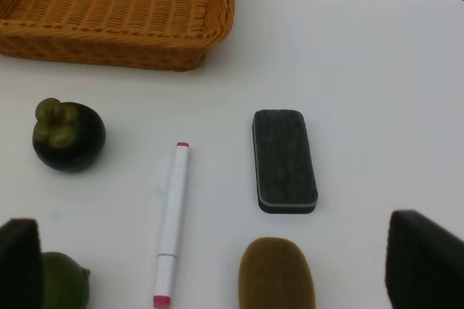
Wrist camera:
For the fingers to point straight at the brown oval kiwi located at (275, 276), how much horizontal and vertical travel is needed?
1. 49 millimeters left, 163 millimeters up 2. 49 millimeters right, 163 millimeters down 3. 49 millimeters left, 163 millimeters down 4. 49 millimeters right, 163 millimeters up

2

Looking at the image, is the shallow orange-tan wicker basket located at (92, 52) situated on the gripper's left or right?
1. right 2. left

2

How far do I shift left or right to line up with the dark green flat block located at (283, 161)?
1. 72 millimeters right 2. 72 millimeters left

1

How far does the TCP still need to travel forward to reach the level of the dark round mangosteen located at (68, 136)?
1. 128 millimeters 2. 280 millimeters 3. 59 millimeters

2

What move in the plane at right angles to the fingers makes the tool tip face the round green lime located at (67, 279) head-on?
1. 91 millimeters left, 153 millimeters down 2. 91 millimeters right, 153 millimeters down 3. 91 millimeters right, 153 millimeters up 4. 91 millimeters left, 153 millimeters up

1

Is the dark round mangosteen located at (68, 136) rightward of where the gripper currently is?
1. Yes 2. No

2

